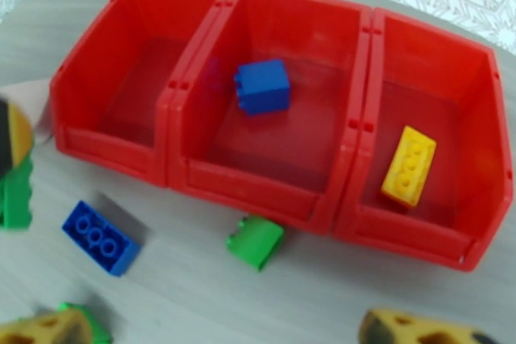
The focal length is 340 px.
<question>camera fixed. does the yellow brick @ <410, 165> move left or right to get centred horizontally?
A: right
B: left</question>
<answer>B: left</answer>
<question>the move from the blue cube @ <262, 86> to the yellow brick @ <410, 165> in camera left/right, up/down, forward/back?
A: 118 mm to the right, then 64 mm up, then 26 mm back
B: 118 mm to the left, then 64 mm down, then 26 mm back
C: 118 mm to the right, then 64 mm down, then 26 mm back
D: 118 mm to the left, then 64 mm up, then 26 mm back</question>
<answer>C: 118 mm to the right, then 64 mm down, then 26 mm back</answer>
